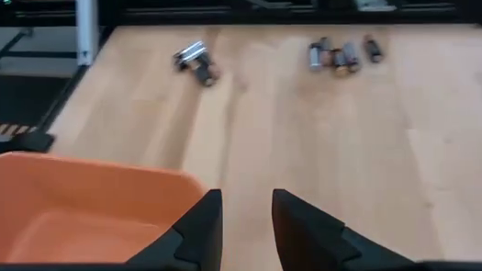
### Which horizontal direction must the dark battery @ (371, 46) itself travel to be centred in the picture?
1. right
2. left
2

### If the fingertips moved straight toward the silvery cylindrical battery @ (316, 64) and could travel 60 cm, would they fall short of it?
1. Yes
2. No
2

